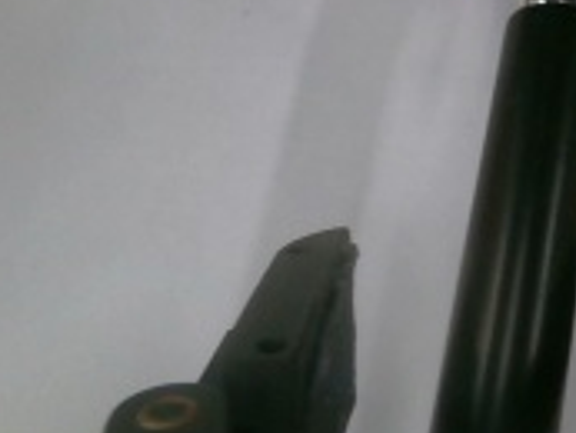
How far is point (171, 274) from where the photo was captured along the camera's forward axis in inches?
6.16

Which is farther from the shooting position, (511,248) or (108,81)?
(108,81)

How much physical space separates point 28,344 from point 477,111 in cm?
10.7

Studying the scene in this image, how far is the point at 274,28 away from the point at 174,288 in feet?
0.21

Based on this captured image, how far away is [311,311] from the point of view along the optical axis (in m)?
0.08

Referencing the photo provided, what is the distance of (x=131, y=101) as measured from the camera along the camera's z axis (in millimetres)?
166

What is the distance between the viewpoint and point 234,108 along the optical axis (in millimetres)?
165

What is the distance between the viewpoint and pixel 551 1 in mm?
104

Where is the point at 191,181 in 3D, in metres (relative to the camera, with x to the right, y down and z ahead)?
(-0.020, -0.007, 0.161)

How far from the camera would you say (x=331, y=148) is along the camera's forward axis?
16.2 cm

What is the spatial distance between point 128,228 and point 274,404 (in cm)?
9.5

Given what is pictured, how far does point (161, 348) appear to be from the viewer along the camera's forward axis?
153 millimetres

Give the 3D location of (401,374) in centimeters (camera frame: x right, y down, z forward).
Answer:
(2.4, 3.3, 14.9)

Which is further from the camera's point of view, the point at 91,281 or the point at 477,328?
the point at 91,281

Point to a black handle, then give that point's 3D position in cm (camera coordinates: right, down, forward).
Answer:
(524, 274), at (3.1, 0.8, 9.1)

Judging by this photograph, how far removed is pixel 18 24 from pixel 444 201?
101 mm

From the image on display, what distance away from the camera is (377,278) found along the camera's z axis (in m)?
0.15
